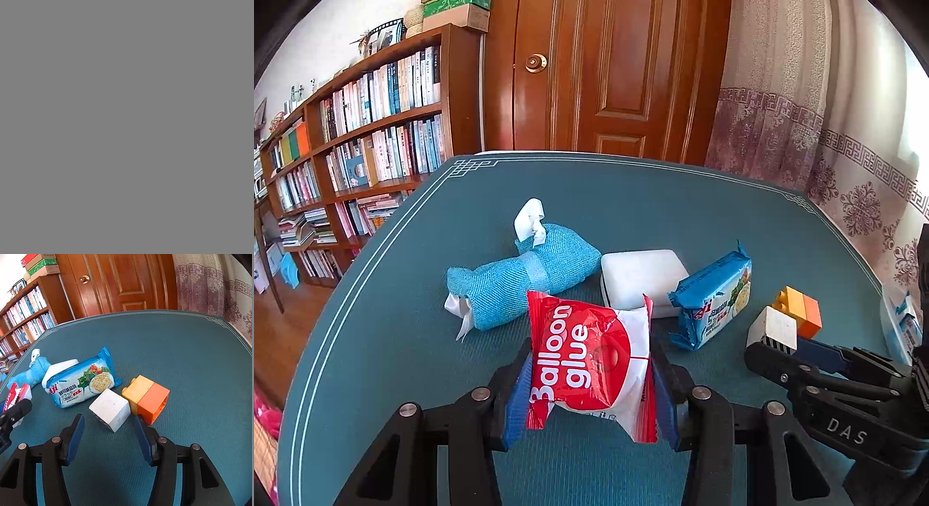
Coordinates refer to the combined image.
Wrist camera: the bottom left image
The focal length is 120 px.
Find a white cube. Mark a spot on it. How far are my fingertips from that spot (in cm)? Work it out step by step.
Where the fingertips would meet: pixel (109, 418), depth: about 12.9 cm
White cube: pixel (111, 408), depth: about 11.2 cm
Ahead = object depth - fingertip depth = 11.2 - 12.9 = -1.7 cm
Right of the fingertips: about 0.1 cm
Down from the fingertips: about -1.5 cm
Total distance = sqrt(ahead^2 + right^2 + down^2) = sqrt((-1.7)^2 + 0.1^2 + (-1.5)^2) = 2.3 cm
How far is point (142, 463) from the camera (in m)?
0.097
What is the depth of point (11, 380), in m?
0.172
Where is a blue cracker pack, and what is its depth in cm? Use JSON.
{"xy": [81, 384], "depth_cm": 14.0}
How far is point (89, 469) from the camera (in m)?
0.102
